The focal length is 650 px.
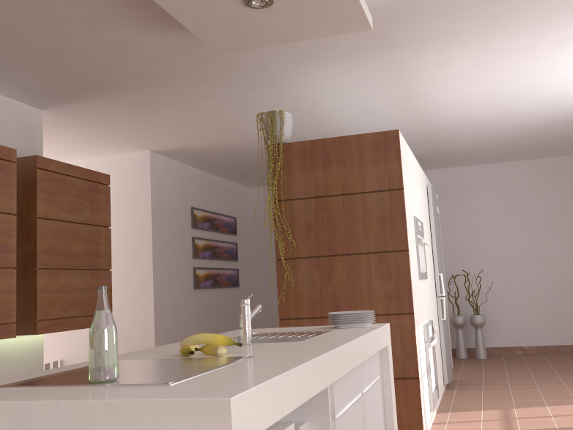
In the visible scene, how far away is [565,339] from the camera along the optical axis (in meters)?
8.16

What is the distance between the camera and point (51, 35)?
12.1 feet

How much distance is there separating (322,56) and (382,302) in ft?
5.42

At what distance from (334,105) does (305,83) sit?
70 cm

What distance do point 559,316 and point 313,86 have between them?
17.0 ft

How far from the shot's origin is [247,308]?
2505mm

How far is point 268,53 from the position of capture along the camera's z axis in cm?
414

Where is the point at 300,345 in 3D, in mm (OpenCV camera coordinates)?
(51, 463, 2325)

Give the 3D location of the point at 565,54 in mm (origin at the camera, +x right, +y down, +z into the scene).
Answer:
(1938, -1115, 4450)

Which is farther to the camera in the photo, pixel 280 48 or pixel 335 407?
pixel 280 48

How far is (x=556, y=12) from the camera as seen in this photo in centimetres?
372

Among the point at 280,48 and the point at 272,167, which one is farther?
the point at 272,167

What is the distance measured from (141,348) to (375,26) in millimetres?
4187

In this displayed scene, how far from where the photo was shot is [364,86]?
493 centimetres

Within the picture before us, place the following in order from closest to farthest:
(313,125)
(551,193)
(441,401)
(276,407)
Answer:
1. (276,407)
2. (441,401)
3. (313,125)
4. (551,193)

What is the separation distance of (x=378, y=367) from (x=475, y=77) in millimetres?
2678

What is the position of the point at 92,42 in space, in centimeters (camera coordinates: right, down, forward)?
(-114, -101, 382)

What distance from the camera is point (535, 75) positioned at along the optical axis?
4895 mm

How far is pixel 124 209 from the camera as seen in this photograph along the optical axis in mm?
6763

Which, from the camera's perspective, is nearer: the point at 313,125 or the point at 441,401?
the point at 441,401

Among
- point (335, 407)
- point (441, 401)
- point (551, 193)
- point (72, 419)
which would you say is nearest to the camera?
point (72, 419)

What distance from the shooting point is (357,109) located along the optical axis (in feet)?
18.3

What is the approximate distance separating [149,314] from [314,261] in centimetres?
280
